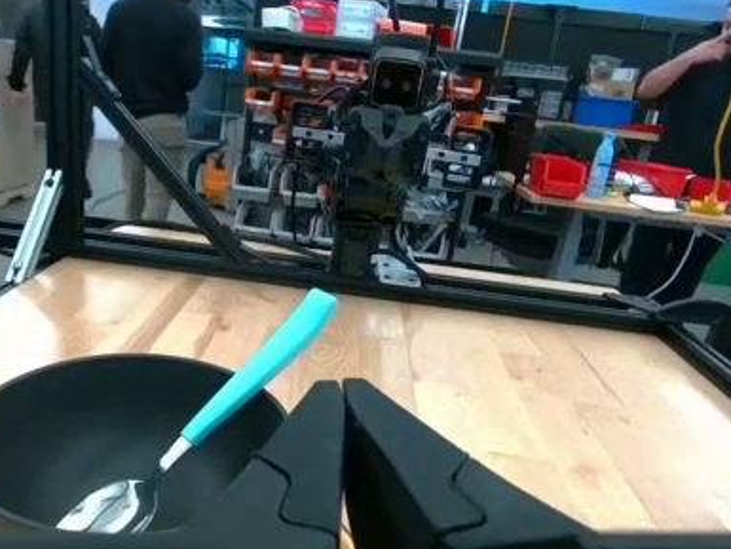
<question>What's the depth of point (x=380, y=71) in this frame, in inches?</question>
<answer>It's 23.1 inches away.</answer>
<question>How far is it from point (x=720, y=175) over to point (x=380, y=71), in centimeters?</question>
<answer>Best guess: 248.4 centimeters.</answer>
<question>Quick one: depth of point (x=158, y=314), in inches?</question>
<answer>It's about 23.8 inches away.</answer>
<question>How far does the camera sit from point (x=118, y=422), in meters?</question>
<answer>It's roughly 0.317 meters from the lens.</answer>
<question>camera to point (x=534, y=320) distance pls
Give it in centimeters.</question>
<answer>Depth: 75.6 centimeters.</answer>
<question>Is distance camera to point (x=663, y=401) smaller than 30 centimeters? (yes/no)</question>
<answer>No.</answer>
